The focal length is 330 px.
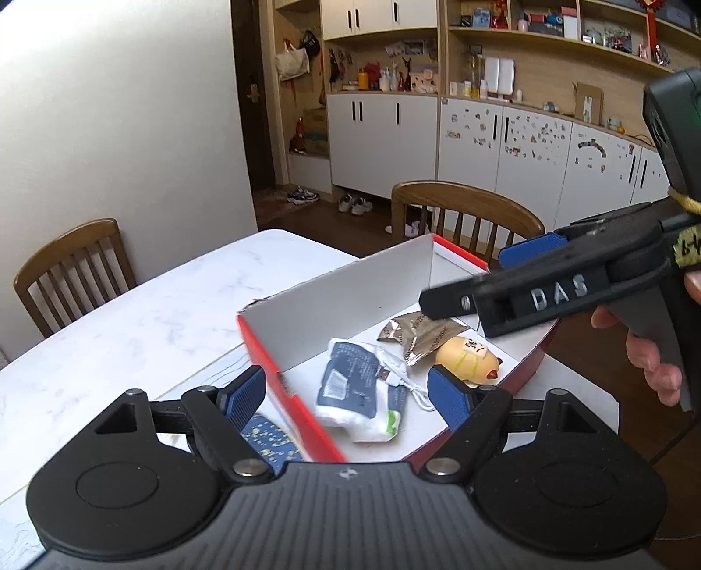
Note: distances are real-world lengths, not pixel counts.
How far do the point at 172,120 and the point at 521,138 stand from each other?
66.42 inches

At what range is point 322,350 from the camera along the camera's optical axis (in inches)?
16.18

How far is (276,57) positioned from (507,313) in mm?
3176

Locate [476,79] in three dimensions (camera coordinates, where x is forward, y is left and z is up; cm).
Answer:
(168.4, -83.5, 137.8)

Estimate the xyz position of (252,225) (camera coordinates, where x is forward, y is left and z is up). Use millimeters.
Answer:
(1438, 437, 303)

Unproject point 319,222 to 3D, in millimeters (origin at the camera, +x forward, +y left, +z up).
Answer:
(2545, 224, 546)

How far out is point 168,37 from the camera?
2.535 feet

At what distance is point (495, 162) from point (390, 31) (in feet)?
3.703

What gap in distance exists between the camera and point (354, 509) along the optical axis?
0.048 meters

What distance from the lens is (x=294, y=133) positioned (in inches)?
112.09

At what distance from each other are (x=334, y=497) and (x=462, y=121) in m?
2.047

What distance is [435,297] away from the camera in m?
0.176

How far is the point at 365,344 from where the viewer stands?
1.186ft

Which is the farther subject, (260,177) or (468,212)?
(260,177)

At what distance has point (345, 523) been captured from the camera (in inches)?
1.75

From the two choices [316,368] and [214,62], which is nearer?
[316,368]

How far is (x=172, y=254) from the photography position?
3.882ft

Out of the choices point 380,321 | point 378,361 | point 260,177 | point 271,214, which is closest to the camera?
point 378,361

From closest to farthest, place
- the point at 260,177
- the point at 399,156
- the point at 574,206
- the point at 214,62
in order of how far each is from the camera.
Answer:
the point at 214,62, the point at 574,206, the point at 399,156, the point at 260,177

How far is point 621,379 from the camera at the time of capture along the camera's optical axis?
111.5 centimetres

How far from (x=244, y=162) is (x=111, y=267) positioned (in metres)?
0.697

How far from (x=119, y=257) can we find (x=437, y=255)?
3.539 feet

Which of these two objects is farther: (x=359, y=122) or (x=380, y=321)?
(x=359, y=122)
